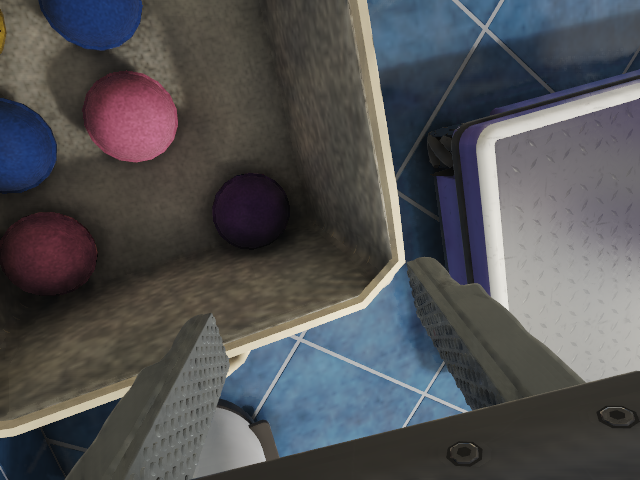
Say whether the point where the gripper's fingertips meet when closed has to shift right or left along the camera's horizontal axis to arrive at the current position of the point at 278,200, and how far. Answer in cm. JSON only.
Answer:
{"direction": "left", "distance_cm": 3.1}

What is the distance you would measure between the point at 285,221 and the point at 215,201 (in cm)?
5.7

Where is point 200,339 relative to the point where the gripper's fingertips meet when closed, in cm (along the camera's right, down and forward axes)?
(-4.0, 0.5, -2.2)

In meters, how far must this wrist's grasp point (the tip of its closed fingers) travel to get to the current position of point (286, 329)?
0.082

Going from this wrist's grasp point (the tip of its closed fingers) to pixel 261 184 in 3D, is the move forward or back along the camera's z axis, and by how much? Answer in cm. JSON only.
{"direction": "forward", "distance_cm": 18.1}

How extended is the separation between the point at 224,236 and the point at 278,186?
0.196 feet

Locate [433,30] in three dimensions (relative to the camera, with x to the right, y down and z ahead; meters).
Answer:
(0.178, -0.329, 0.735)

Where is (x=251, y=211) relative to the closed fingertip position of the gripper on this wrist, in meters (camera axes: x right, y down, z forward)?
(-0.050, -0.051, 0.172)

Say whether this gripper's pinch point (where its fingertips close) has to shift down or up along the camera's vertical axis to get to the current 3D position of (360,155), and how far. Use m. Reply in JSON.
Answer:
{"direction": "up", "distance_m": 0.079}

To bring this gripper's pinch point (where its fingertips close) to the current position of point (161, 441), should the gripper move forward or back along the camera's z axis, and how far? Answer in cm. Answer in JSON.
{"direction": "back", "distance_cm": 6.8}

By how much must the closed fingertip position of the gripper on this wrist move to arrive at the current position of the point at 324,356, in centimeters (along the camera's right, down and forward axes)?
(0.9, 17.6, 64.2)

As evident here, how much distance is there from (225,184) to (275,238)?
0.058 metres

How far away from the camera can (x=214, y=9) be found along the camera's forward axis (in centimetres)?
36.5

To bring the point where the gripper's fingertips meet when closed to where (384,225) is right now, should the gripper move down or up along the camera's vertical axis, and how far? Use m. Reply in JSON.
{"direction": "up", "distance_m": 0.038}

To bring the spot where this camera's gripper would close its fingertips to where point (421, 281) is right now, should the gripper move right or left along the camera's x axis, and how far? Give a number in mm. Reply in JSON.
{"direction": "right", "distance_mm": 35}

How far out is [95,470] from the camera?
0.099 m

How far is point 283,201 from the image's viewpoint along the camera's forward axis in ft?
1.221

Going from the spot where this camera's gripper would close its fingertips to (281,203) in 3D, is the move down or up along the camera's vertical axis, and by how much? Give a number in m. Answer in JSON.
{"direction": "up", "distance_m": 0.058}

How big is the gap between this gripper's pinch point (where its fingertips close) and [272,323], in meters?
0.085

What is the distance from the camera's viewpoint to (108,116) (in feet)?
1.014
